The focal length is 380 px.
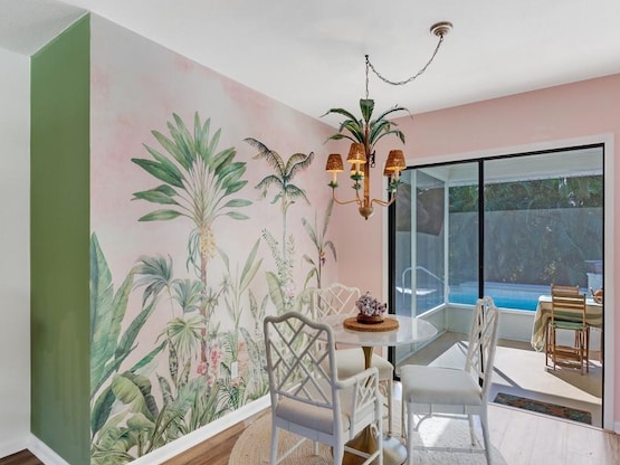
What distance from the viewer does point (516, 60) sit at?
101 inches

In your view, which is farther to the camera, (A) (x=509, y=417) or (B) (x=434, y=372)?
(A) (x=509, y=417)

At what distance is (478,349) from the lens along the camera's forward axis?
98.9 inches

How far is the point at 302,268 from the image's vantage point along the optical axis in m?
3.58

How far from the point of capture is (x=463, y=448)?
228 cm

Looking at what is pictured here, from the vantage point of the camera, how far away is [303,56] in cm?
254

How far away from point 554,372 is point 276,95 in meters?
3.37

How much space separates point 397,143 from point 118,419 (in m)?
3.20

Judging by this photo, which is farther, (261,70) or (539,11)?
(261,70)

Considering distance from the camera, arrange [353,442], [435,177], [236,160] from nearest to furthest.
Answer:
[353,442] < [236,160] < [435,177]

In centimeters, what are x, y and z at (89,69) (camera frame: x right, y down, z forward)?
(-118, -87, 208)

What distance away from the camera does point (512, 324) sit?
3.32 meters

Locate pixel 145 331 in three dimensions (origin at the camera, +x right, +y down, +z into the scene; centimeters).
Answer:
(-98, 59, 227)

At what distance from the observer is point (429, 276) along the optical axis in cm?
372

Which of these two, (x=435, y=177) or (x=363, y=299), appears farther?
(x=435, y=177)

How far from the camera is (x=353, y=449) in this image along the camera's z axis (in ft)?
7.39

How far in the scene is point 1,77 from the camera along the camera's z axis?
2.46 meters

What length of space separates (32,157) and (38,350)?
126 centimetres

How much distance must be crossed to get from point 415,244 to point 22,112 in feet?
11.0

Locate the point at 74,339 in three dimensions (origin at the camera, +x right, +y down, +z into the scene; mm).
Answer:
(-1334, 607, 2156)

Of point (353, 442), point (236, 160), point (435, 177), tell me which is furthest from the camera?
point (435, 177)

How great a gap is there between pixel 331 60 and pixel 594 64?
183 cm

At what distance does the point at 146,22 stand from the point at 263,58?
0.72m
